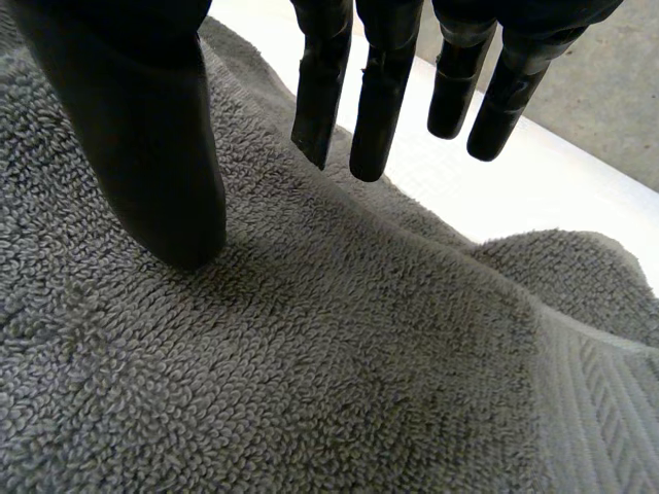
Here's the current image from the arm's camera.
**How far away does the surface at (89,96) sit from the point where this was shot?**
About 6.5 centimetres.

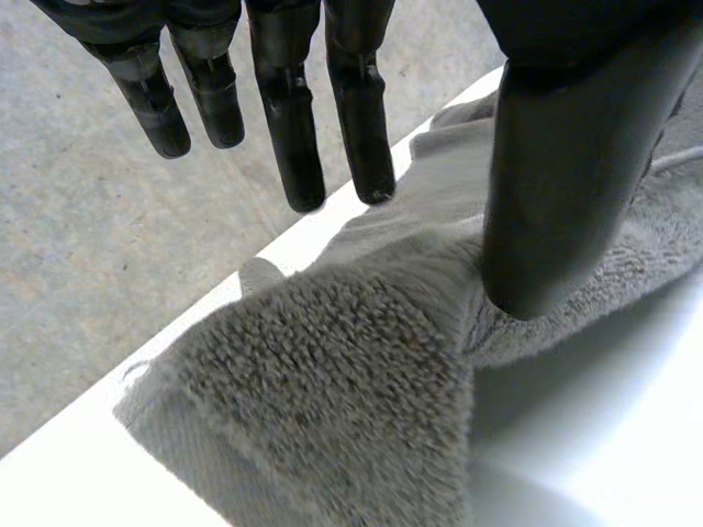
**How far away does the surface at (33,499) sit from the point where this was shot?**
About 40.6 centimetres.

